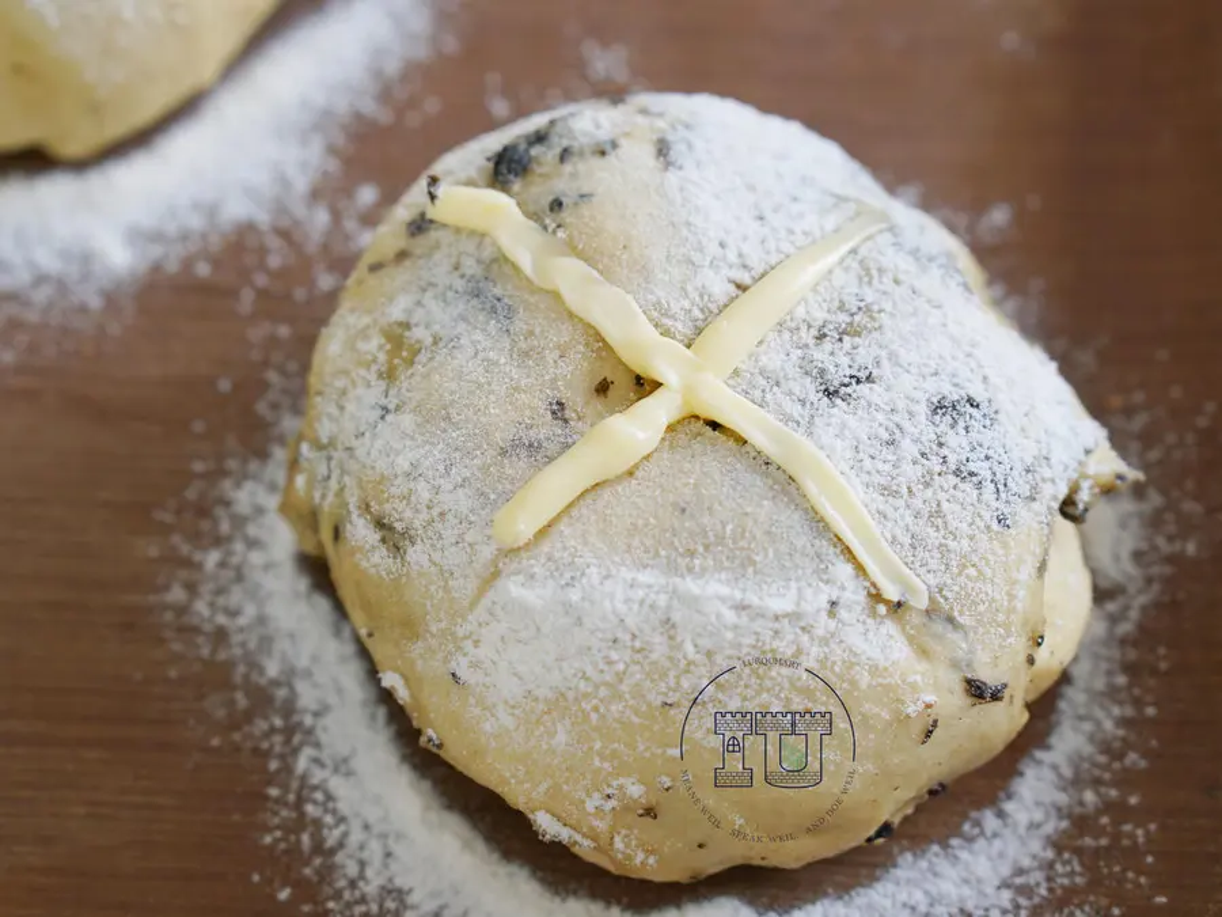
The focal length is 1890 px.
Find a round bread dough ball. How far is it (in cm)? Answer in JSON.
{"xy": [705, 542], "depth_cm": 27.5}
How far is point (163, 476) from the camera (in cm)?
34.2
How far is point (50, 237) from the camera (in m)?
0.362
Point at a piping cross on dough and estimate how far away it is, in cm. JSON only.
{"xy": [675, 376], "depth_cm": 28.1}
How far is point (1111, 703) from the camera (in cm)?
32.3
